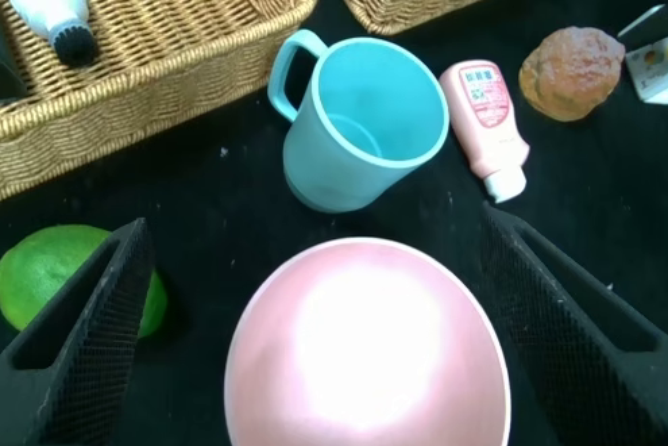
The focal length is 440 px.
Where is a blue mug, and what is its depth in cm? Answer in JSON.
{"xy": [369, 130], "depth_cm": 30.6}
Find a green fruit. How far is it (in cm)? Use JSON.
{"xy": [38, 264], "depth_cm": 20.2}
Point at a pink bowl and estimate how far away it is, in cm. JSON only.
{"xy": [369, 393], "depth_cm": 27.4}
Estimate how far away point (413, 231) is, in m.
0.326
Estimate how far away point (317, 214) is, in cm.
31.1
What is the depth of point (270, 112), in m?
0.325
